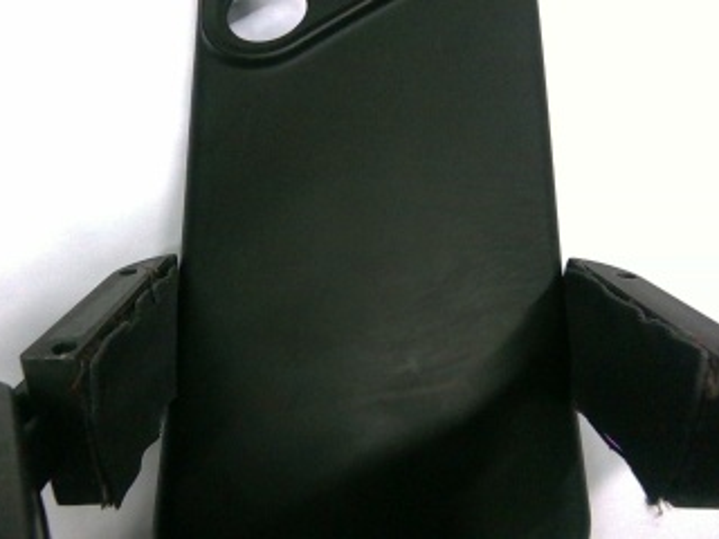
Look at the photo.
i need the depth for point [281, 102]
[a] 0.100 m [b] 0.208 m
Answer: [a]
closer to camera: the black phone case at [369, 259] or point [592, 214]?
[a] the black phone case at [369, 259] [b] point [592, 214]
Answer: [a]
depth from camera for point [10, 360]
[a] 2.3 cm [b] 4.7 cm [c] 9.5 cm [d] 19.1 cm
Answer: [c]
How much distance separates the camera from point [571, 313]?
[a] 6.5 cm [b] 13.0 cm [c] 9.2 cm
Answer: [c]
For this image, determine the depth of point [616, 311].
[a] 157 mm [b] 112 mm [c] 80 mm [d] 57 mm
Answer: [c]
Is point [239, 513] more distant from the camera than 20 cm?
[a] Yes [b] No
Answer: [b]
